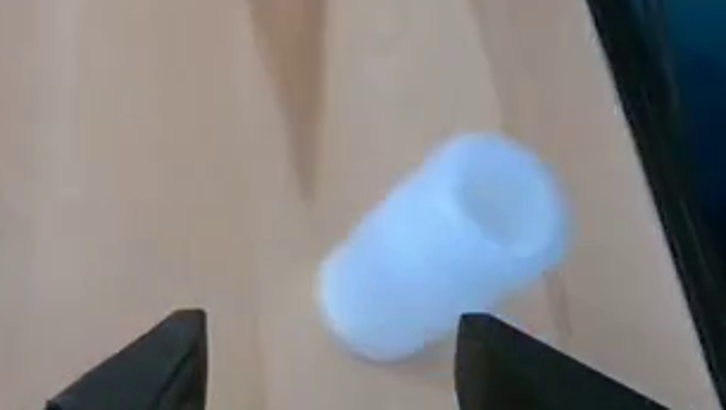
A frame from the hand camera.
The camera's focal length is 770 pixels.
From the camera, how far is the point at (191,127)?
20.8 centimetres, roughly.
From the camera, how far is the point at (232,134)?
21.2 centimetres, roughly.
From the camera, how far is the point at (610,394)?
8.3 centimetres, roughly.
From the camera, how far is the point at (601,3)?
30.2 centimetres, roughly.
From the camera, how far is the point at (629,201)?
26.3 centimetres, roughly.
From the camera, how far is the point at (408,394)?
20.0 centimetres, roughly.
